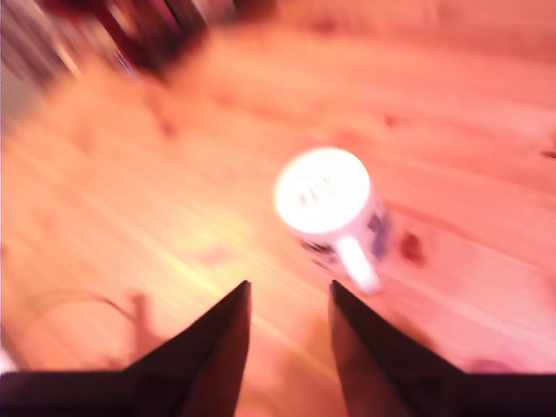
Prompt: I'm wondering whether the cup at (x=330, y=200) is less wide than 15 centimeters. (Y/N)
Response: Y

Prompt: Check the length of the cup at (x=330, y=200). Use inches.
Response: I make the cup at (x=330, y=200) about 4.5 inches.

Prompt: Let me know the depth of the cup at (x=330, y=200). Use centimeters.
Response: That's 28.9 centimeters.

